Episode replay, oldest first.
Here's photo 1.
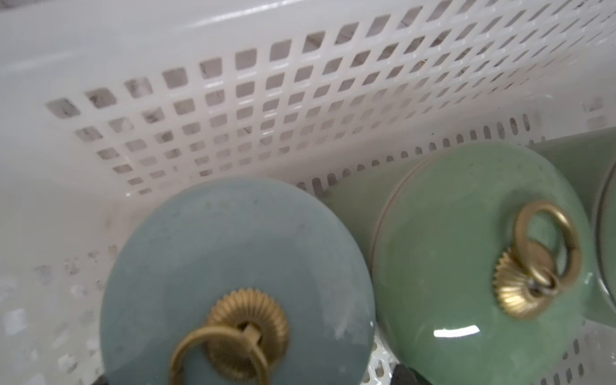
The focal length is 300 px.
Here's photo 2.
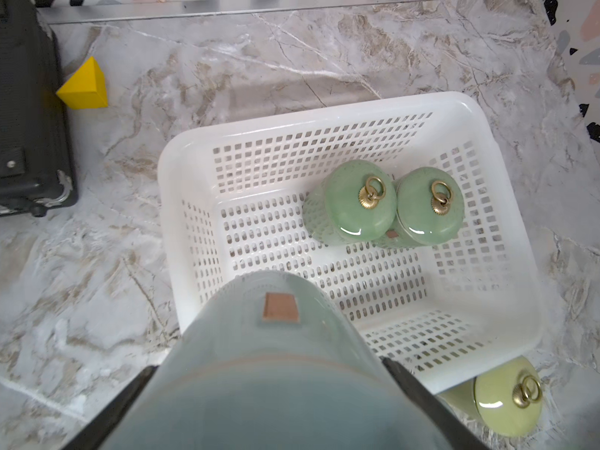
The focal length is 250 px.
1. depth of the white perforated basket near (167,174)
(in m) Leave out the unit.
0.203
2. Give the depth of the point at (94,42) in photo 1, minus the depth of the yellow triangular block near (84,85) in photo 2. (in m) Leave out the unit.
-0.202
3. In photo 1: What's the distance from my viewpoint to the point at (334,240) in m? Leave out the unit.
0.085
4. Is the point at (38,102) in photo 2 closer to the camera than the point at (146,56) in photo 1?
No
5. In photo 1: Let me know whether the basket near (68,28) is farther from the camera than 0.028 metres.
Yes
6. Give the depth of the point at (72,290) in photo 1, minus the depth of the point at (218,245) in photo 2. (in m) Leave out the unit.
-0.189
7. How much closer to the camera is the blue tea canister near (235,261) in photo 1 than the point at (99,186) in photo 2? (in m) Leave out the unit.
0.204
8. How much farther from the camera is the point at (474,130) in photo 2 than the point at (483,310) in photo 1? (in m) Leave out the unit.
0.210
